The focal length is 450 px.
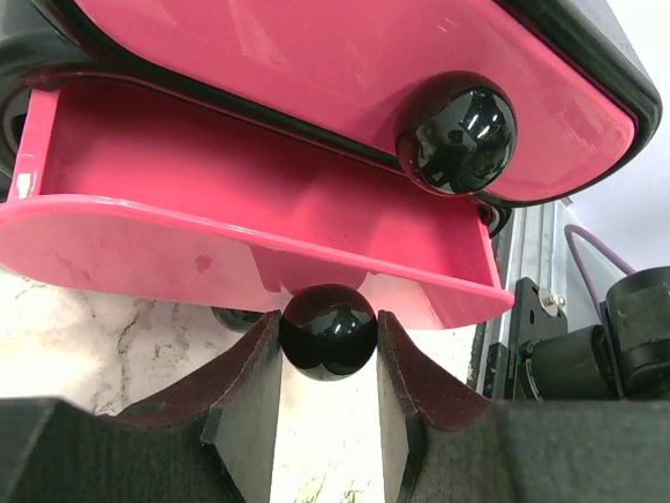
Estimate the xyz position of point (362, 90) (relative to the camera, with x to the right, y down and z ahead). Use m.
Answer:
(0.007, -0.040, 0.112)

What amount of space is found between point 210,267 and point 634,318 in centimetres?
27.1

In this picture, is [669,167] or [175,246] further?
[669,167]

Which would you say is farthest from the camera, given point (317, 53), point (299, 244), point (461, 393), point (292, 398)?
point (292, 398)

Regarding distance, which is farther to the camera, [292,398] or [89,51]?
[292,398]

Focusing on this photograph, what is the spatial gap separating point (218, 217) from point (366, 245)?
0.060 metres

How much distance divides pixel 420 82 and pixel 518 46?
0.024 metres

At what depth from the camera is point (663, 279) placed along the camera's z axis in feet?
0.904

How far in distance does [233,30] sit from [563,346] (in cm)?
32.9

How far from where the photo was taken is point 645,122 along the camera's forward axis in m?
0.149

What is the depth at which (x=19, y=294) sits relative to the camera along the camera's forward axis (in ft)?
0.581

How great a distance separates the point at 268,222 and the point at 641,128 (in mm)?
133

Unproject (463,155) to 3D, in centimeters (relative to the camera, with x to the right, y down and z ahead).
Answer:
(3.1, -2.3, 10.8)

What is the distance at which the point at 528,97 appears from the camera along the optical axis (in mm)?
123

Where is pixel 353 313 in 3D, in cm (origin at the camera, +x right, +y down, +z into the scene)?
(0.5, 1.8, 13.2)

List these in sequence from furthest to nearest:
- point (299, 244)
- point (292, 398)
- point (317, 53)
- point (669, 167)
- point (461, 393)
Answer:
point (669, 167), point (292, 398), point (299, 244), point (317, 53), point (461, 393)

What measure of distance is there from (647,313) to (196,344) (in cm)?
26.5

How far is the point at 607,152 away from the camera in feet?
0.509

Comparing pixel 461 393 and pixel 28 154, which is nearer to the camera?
pixel 461 393

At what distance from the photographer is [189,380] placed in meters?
0.091

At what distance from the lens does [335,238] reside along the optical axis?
17.4 centimetres

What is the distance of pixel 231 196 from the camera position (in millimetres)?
155

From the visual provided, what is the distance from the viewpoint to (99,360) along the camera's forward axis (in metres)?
0.183
